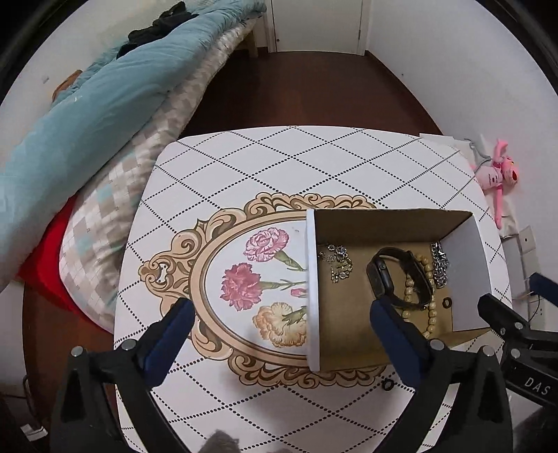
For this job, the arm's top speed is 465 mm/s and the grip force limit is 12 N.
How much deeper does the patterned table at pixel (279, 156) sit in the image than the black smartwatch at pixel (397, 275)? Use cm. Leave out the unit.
7.6

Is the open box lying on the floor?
No, it's on the table.

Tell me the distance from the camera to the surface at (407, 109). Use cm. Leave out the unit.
102.3

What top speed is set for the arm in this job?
The arm's top speed is set to 465 mm/s.

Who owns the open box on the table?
The photo can't tell.

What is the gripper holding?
Nothing that can be seen.

